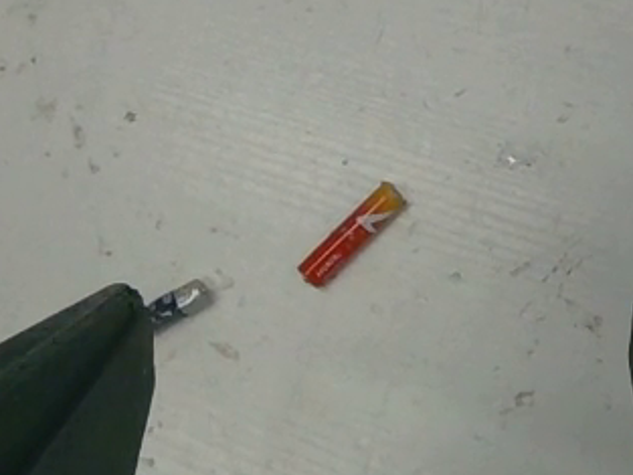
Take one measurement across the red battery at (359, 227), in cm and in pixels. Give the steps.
True size ≈ 4.4 cm
Edges: (306, 281), (397, 190)
Size in pixels = √((397 - 306)² + (281 - 190)²) = 129 px
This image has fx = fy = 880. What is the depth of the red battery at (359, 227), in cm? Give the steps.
Depth = focal length × true size / size in pixels = 880 × 4.4 / 129 = 30.0 cm
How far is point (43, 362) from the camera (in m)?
0.105
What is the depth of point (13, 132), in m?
0.324
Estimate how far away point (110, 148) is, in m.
0.319
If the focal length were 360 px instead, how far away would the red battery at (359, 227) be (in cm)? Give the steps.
Depth = focal length × true size / size in pixels = 360 × 4.4 / 129 = 12.3 cm
